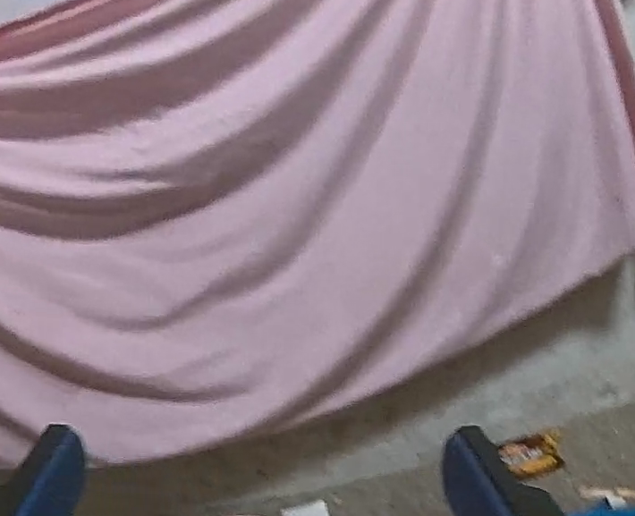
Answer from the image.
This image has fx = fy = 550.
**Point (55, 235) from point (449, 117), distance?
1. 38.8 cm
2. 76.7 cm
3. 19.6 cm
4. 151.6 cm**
2.

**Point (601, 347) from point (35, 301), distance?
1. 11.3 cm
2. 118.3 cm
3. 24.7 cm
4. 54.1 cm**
2.

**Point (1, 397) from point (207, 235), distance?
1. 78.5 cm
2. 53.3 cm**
2.

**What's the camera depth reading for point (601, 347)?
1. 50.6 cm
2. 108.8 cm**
2.

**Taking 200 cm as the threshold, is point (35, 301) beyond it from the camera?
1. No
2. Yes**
1.

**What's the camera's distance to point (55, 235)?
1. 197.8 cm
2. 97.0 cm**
2.

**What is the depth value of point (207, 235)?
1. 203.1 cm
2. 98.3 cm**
2.

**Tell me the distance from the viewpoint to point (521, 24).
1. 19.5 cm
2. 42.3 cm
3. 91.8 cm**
3.

